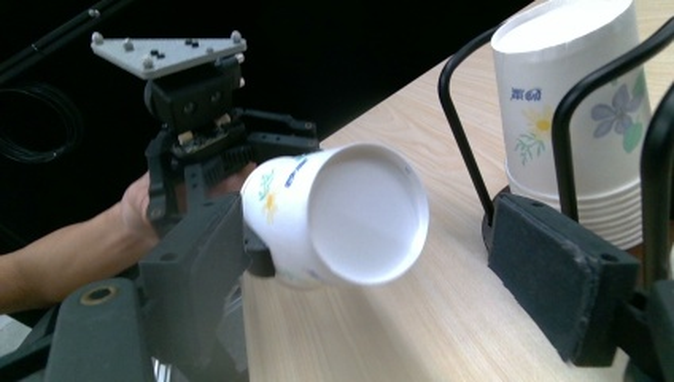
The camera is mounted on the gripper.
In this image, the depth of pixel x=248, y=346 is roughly 28.4 cm.
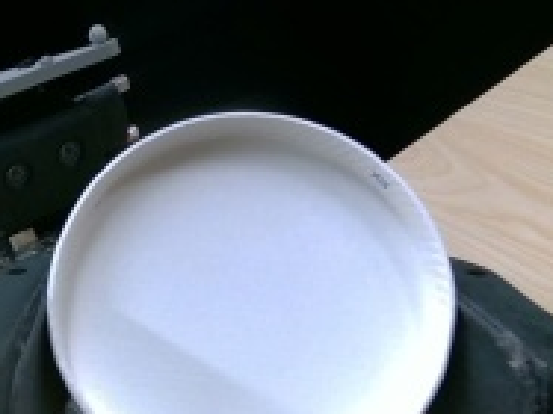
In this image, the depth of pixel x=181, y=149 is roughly 8.9 cm.
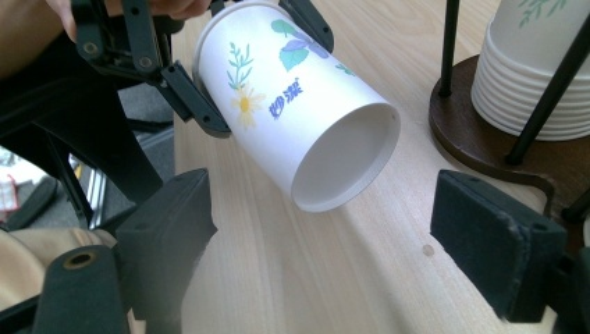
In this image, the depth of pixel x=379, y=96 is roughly 10.6 cm.
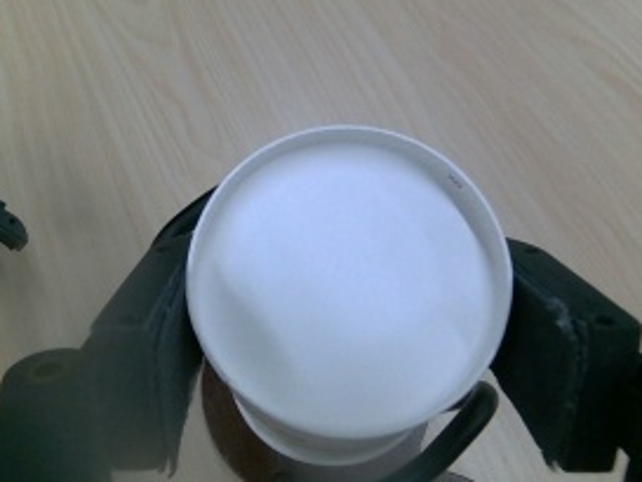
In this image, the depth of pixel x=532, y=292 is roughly 8.4 cm.
